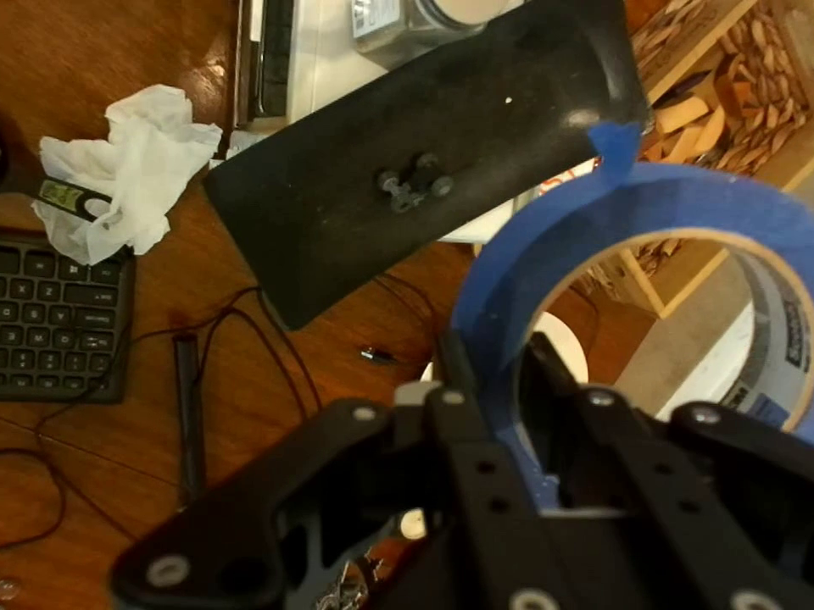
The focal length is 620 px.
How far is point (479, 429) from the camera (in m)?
0.116
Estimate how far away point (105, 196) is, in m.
0.480
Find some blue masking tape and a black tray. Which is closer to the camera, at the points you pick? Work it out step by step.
Blue masking tape: pixel (676, 199), depth: about 14.8 cm
Black tray: pixel (490, 111), depth: about 36.6 cm
Comparison: 14.8 < 36.6
Closer to the camera: blue masking tape
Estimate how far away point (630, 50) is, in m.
0.361
